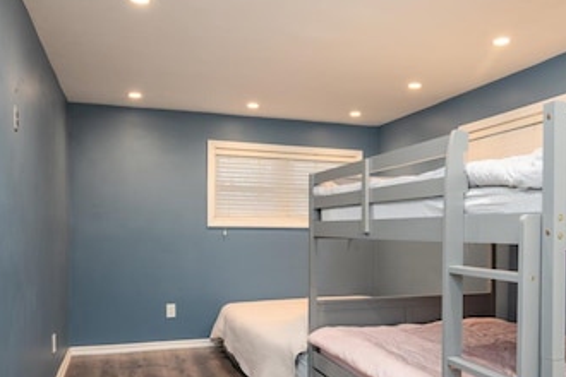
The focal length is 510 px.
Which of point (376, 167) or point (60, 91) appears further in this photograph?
point (60, 91)

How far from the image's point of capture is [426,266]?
15.0ft

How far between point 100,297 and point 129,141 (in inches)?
56.9

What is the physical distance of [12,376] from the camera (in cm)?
220

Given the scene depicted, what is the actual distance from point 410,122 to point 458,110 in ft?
2.54

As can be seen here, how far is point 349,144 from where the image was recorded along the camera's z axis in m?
5.44

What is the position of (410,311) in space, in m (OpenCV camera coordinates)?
(0.88, 0.85, 3.36)

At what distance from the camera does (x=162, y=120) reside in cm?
491

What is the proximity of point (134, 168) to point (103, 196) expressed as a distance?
370 millimetres

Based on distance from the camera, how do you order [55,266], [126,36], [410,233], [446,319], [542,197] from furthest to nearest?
1. [55,266]
2. [126,36]
3. [410,233]
4. [446,319]
5. [542,197]

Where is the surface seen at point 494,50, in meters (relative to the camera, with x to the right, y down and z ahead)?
(1.32, -0.84, 3.15)

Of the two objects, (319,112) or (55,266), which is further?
(319,112)

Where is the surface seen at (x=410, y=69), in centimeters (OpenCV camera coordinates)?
(90, -82, 358)

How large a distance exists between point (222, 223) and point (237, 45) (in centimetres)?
218

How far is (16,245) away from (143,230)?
2409 millimetres

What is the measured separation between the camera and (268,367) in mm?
3239

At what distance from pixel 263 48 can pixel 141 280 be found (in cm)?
256

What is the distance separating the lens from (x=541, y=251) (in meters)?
1.43

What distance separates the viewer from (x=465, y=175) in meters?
1.84

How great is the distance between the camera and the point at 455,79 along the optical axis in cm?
381

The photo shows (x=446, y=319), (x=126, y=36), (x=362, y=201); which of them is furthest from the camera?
(x=126, y=36)

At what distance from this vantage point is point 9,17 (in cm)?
235

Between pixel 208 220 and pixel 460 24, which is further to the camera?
pixel 208 220
